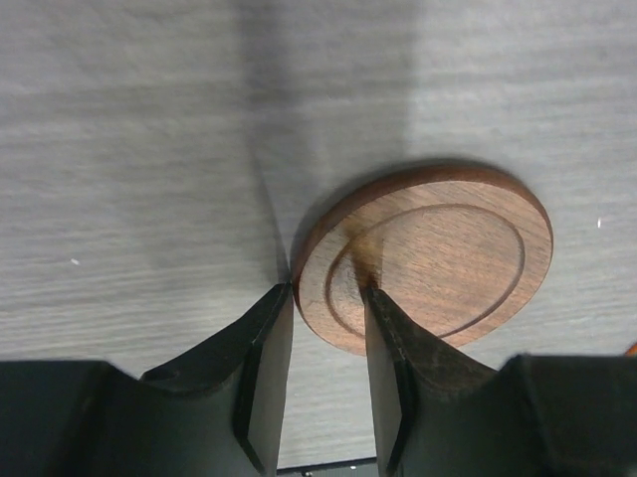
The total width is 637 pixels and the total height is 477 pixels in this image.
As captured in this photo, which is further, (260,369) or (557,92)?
(557,92)

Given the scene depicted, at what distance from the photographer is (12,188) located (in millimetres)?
118

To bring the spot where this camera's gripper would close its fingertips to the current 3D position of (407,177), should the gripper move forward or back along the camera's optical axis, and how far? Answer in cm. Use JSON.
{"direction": "back", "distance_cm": 2.6}

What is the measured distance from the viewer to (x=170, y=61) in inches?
3.92

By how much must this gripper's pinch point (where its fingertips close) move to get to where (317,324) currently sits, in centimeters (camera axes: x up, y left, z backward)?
(-1.2, 0.3, -0.6)

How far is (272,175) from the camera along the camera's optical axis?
4.79 inches

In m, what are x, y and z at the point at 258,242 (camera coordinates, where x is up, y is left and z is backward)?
(-0.001, 0.019, -0.138)

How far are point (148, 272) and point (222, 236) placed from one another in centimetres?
2.9

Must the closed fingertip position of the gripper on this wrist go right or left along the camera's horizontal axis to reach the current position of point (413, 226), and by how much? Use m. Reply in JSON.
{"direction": "right", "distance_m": 0.027}

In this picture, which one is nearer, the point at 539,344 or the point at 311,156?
the point at 311,156

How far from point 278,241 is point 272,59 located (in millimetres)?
57

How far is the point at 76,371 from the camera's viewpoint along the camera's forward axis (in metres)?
0.034

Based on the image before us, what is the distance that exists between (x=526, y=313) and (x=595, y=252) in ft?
0.121

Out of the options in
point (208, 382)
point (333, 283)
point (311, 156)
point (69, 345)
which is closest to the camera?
point (208, 382)

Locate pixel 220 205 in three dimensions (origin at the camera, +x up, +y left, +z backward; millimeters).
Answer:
(10, 29, -127)

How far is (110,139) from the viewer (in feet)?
0.364

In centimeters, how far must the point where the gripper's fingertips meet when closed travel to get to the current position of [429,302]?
3.8

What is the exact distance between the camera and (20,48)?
0.313ft

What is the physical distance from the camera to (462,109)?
0.372 feet

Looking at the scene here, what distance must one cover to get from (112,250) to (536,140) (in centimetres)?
13.2

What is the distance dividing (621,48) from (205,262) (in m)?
0.132

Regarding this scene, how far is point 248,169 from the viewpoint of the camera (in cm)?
12.0

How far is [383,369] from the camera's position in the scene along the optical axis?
3.37 inches

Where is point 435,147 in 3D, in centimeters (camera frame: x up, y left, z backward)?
(2.6, -3.3, -12.0)

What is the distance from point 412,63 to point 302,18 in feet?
0.094

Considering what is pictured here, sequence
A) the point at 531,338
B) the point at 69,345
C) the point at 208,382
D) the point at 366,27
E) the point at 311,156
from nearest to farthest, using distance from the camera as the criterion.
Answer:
the point at 208,382 < the point at 366,27 < the point at 311,156 < the point at 69,345 < the point at 531,338
